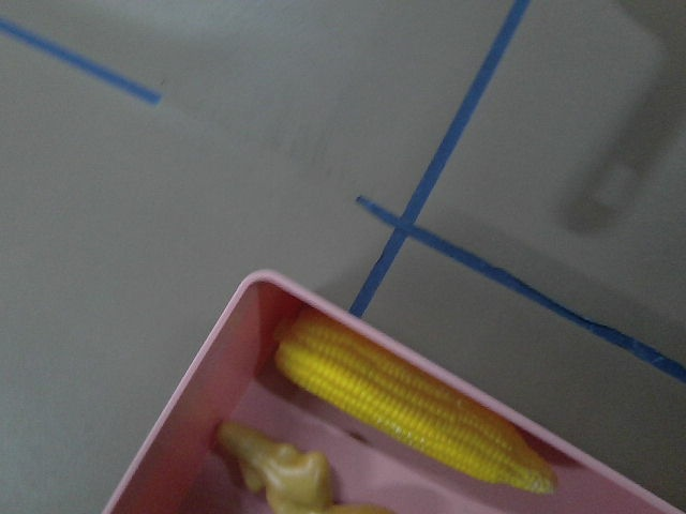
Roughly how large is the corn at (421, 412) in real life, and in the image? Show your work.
Real span ~ 18.5 cm
Opposite edges: (279, 333), (554, 486)
Span in pixels = sqrt((554 - 279)**2 + (486 - 333)**2) = 315 px
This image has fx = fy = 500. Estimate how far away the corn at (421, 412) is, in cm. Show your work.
Distance from the camera = focal length * real span / span in pixels = 500 * 18.5 / 315 = 29.4 cm
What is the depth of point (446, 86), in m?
0.346
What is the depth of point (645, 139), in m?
0.324
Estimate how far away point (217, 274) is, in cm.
36.0
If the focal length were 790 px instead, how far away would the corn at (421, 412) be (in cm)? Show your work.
Distance from the camera = focal length * real span / span in pixels = 790 * 18.5 / 315 = 46.4 cm
